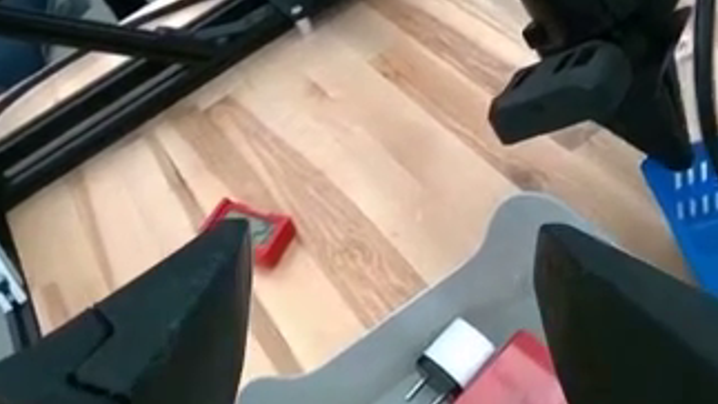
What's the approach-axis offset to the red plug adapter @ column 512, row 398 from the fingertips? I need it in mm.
That'd be 187 millimeters.
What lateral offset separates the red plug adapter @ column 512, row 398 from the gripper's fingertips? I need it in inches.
Roughly 3.1 inches to the right.
